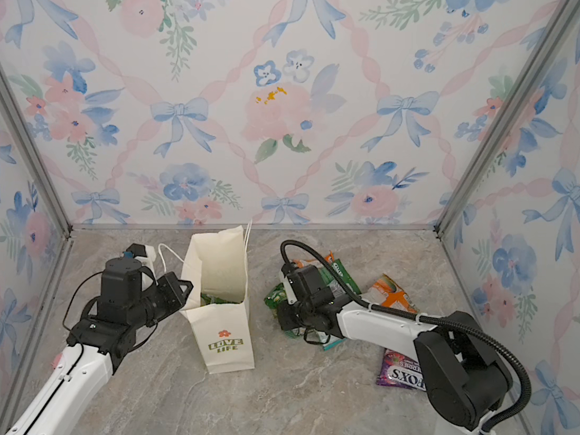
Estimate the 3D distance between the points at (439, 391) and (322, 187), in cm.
75.6
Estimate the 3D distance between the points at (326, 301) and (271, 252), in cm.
42.6
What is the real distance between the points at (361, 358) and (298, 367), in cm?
15.6
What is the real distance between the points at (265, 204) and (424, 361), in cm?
77.3
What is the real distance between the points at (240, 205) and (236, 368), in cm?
51.6
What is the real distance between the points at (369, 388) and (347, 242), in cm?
46.2
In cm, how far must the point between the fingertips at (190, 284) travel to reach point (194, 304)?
4.4
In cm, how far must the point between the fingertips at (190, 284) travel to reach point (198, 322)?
9.5
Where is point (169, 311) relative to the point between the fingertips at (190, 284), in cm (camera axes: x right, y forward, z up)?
-2.9, -8.8, -4.5
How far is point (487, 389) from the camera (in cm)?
50.7
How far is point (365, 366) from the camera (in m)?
0.946
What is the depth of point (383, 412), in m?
0.876
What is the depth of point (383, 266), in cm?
114.8
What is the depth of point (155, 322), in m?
0.688
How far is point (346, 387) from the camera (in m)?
0.911
